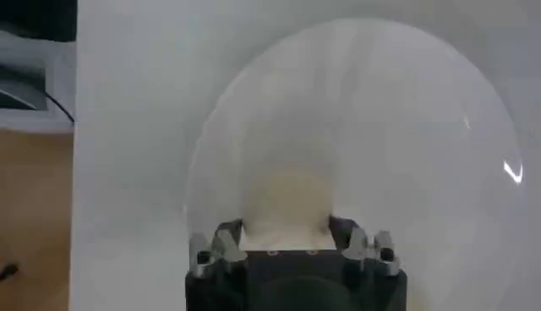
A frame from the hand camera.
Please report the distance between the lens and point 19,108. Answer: I'd say 656 millimetres.
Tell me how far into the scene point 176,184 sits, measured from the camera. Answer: Around 228 millimetres.
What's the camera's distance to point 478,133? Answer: About 258 millimetres from the camera.
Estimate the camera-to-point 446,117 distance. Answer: I'd estimate 256 millimetres.
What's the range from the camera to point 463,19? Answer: It's 270 millimetres away.
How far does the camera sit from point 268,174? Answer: Around 233 millimetres.
